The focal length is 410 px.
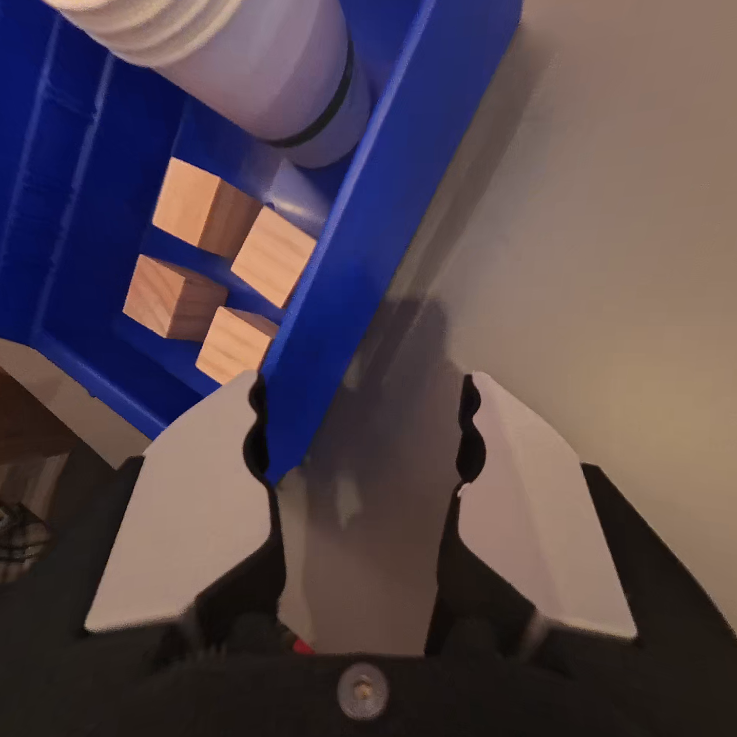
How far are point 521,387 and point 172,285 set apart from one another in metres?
0.204

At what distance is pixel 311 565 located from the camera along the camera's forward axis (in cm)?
25.7

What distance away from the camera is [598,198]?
0.671 ft

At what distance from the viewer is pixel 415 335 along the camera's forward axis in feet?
0.773

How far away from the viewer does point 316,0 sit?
170 millimetres

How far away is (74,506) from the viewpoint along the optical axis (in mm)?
409

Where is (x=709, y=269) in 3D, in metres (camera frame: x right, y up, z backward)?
(0.150, 0.042, -0.188)

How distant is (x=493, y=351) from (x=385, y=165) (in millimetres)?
110

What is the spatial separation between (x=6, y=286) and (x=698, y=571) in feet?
1.322

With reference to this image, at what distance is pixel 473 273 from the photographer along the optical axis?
0.225m

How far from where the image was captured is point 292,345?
156mm

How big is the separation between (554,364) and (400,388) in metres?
0.082

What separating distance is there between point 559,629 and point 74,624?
70 mm

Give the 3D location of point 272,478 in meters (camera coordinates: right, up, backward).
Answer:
(-0.050, -0.058, -0.210)

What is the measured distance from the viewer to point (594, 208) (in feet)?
0.673

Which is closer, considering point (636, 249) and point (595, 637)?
point (595, 637)

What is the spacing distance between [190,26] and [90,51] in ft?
0.484

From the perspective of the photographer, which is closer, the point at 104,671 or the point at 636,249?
the point at 104,671

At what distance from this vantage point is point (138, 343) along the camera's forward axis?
310mm

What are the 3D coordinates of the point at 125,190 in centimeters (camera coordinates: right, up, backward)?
(-16.0, 11.5, -28.3)
